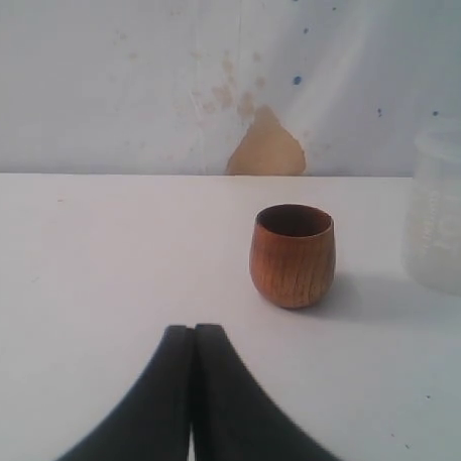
1. If a robot sorting these two by position mixed up its rule and ordered them left-to-right instead of right-to-left, which comes first, the frosted cup at column 456, row 234 or the wooden cup at column 293, row 242?
[A] the frosted cup [B] the wooden cup
B
2. To slide the frosted cup at column 456, row 234 away from the wooden cup at column 293, row 242, which way should I push it, left or right, from the camera's view?
[A] right [B] left
A
